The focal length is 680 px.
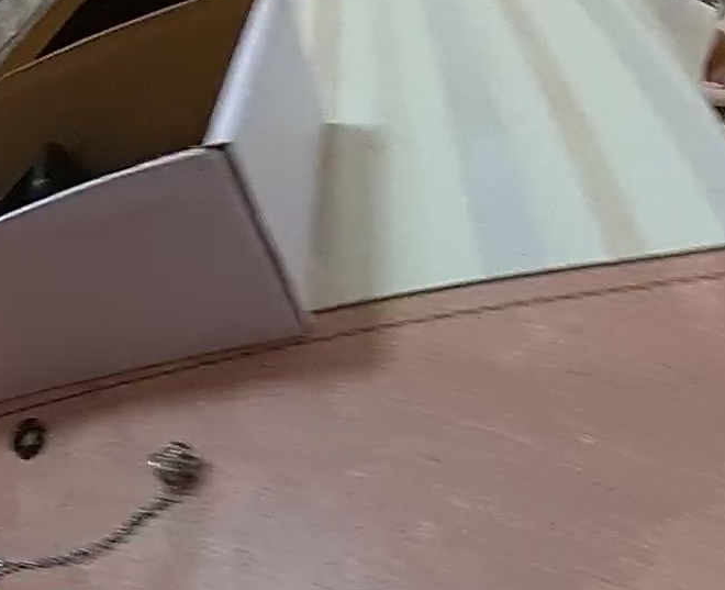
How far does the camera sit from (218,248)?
172 mm

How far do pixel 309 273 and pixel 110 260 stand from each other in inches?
2.57

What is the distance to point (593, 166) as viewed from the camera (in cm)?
22.5

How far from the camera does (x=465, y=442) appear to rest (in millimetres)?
163

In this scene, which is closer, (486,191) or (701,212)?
(701,212)

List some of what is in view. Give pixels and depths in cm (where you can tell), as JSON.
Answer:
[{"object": "silver chain", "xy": [43, 559]}, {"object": "white cardboard box", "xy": [77, 285], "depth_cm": 17.8}]

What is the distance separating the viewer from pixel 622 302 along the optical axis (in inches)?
7.15

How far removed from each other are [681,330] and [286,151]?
0.125 metres

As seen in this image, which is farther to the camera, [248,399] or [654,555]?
[248,399]

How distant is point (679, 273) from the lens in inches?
7.26

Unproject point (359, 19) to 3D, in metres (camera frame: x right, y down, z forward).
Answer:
(-0.005, -0.151, 0.347)

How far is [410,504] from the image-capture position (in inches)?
6.11

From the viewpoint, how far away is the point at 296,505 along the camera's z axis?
0.532ft

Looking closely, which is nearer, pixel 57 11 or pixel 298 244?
pixel 298 244

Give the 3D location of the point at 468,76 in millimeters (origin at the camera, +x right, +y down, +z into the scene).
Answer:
(42, -96, 281)

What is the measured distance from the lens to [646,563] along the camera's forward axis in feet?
0.430

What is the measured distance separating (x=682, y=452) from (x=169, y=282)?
13.9cm

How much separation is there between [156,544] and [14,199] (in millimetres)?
185
